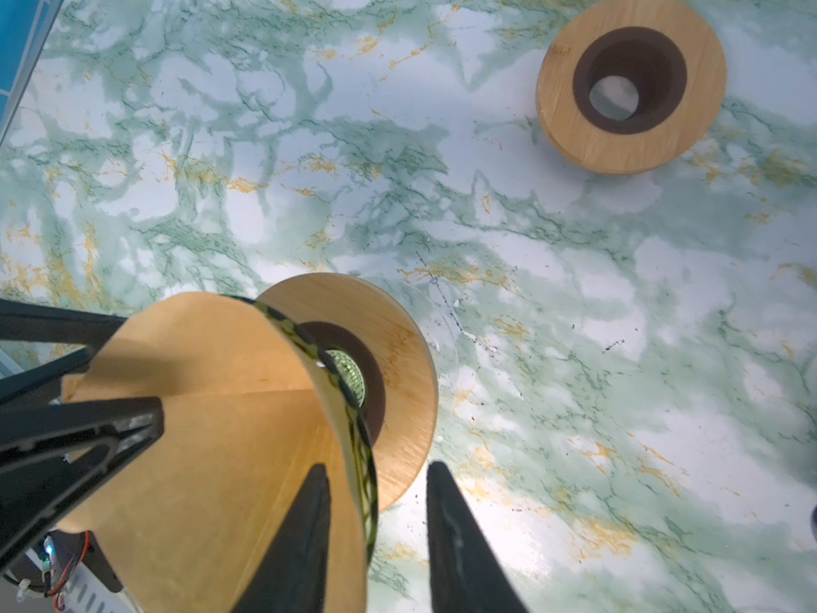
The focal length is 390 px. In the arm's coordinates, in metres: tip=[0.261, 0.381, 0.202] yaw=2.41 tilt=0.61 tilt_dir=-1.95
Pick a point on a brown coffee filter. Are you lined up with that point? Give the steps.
Brown coffee filter: pixel (643, 39)
Going straight down, the gripper lands at: (411, 409)
Offset right in the picture ≈ 0.127 m
Offset up in the picture ≈ 0.184 m
Picture right, in the arm's axes = (cos(yaw), sin(yaw)) = (cos(2.41), sin(2.41)) = (-0.744, 0.668)
Picture up, in the arm's axes = (-sin(yaw), cos(yaw)) = (-0.668, -0.744)
Move = offset right × picture right + offset up × picture up = 0.127 × (-0.744, 0.668) + 0.184 × (-0.668, -0.744) = (-0.217, -0.052) m
New position = tip + move = (0.261, 0.381) + (-0.217, -0.052) = (0.044, 0.329) m
Length of the move = √((-0.217)² + (-0.052)²) = 0.223 m
Lined up (within 0.02 m)? 0.223 ≥ 0.02, so no
